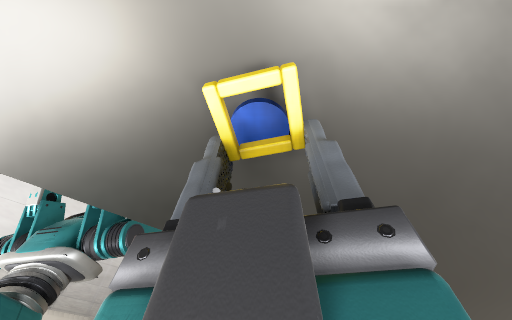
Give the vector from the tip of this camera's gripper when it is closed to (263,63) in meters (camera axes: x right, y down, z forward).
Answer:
(-0.002, -0.055, -0.010)

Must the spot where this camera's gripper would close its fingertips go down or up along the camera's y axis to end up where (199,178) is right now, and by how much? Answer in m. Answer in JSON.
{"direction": "down", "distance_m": 0.022}

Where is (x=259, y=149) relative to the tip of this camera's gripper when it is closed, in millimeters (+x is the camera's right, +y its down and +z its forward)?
(-4, 5, -9)

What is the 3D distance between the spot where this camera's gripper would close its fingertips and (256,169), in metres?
0.054

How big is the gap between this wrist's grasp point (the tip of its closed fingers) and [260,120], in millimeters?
21

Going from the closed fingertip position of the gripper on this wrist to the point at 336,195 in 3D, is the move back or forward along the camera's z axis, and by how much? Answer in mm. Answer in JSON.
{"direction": "back", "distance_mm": 69}

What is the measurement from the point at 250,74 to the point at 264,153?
0.176 ft

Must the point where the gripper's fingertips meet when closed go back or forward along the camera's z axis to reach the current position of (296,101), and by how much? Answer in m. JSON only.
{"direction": "back", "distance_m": 0.030}

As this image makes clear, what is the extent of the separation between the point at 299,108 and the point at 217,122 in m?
0.052

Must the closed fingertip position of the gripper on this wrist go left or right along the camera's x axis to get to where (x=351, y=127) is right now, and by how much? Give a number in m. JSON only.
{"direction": "right", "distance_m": 0.072}

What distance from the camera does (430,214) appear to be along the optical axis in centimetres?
24.0

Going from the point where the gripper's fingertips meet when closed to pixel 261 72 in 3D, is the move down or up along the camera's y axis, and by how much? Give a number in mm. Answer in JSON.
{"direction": "up", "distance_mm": 37}

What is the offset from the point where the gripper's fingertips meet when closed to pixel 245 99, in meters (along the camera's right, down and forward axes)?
(-0.015, -0.034, 0.007)

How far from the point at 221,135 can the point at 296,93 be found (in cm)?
5.5

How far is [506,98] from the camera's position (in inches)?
6.24

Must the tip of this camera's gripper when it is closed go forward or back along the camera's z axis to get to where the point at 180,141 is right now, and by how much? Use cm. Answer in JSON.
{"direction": "forward", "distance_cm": 3.2}

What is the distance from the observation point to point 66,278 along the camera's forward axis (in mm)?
481

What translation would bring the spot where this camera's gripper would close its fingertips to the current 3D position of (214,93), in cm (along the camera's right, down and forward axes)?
(-3.1, -2.7, -3.2)

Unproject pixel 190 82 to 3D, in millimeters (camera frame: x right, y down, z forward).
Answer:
(-48, -57, 157)

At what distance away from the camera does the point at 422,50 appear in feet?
0.461
